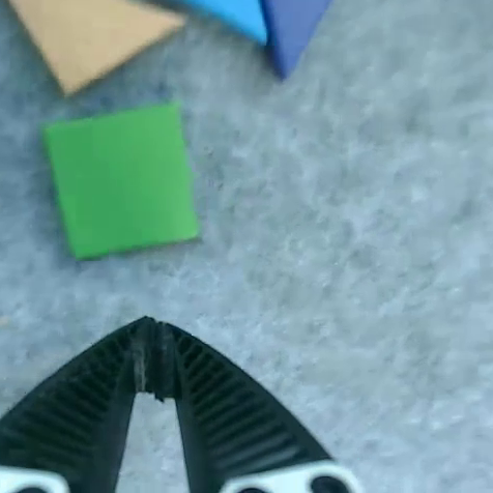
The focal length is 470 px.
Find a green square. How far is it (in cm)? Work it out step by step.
Location: (120, 169)
Edge pixels: (110, 115), (134, 248)
Span in pixels = sqrt((134 - 110)**2 + (248 - 115)**2) = 135 px
Real span ~ 3.5 cm
Depth = focal length * real span / span in pixels = 470 * 3.5 / 135 = 12.2 cm
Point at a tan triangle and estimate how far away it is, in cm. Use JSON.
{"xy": [86, 34], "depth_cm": 11.2}
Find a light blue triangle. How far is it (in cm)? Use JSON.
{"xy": [240, 11], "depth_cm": 11.4}
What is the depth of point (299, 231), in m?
0.14
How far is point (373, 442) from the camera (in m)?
0.16
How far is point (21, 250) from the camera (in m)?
0.14
